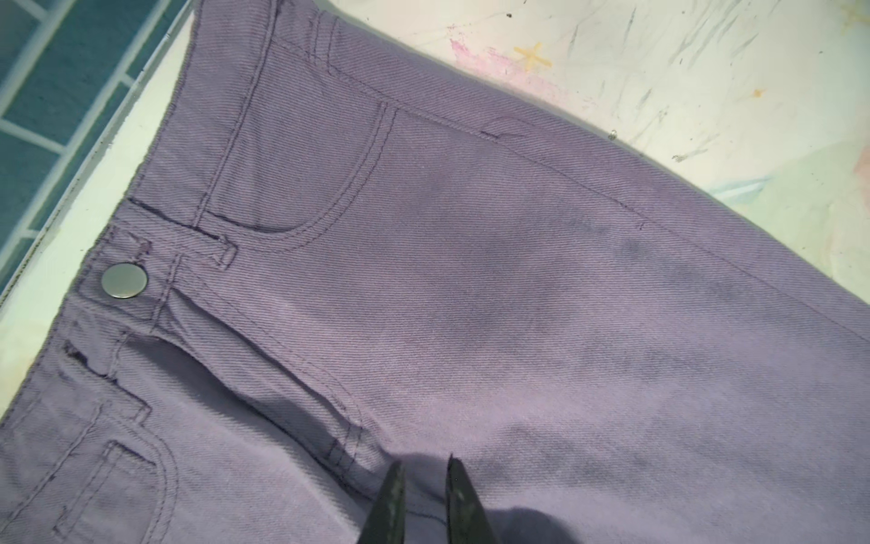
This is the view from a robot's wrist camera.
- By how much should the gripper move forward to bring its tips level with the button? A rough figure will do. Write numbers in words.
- four inches
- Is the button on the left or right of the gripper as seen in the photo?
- left
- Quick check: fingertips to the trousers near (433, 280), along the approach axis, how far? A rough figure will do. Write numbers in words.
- four inches
